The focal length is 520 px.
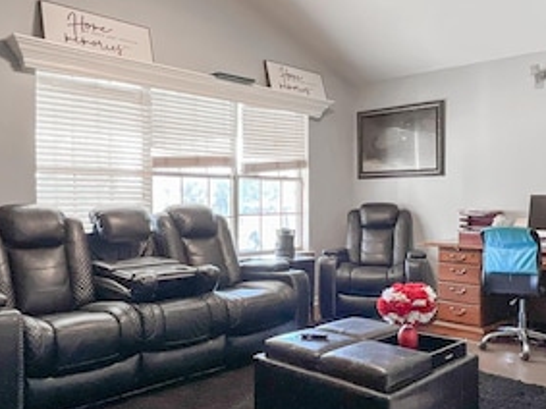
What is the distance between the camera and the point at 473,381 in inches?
92.1

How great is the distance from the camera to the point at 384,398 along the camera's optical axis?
6.21ft

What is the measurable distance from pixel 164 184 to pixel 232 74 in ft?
3.78

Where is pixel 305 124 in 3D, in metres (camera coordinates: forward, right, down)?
(5.25, 0.34, -0.80)

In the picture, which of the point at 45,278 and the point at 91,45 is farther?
the point at 91,45

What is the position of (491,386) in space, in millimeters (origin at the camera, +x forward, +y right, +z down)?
(2908, 1253, 1048)

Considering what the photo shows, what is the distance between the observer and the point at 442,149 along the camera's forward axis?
4.93 metres

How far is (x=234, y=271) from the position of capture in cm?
385

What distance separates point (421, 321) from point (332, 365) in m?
0.52

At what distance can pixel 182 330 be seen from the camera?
2970 mm

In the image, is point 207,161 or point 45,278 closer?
point 45,278

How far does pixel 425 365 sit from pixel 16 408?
6.05 feet

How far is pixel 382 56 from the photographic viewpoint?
5.03m

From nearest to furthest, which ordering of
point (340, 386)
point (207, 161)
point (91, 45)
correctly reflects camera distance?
1. point (340, 386)
2. point (91, 45)
3. point (207, 161)

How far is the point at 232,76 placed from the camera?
4.51m

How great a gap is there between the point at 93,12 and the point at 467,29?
2.97 meters

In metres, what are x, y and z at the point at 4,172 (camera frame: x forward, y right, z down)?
(3.36, -1.70, -0.20)

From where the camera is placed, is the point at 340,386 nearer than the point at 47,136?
Yes

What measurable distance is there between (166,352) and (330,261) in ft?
6.89

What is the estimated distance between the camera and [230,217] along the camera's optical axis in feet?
15.4

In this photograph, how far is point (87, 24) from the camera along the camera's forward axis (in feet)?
12.1

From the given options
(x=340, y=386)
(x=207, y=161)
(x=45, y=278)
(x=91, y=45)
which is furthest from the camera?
(x=207, y=161)

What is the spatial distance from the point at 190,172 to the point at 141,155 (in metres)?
0.47
